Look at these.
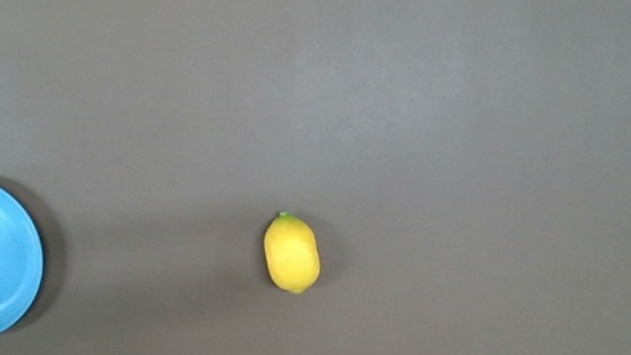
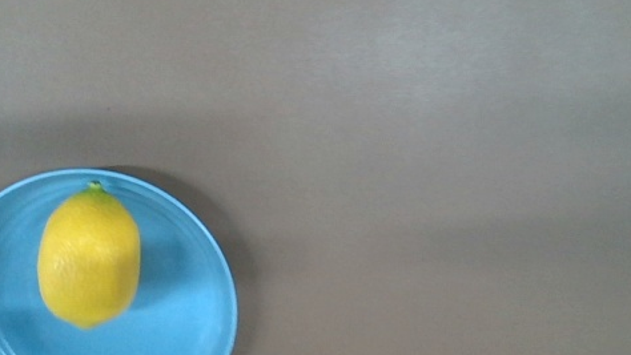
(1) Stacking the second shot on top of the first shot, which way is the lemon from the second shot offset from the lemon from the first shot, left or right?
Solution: Left.
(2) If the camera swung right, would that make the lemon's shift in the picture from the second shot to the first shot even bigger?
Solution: No.
